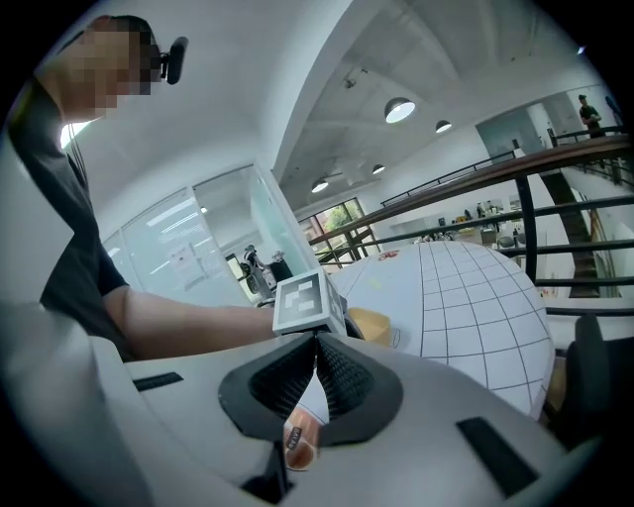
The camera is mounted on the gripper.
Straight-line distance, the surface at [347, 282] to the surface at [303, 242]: 1.37 m.
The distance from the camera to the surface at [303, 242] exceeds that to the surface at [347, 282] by 1.28 m.
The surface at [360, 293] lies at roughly 0.57 m from the camera.
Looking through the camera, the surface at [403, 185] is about 5.56 m away.
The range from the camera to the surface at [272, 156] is 1.75 m.
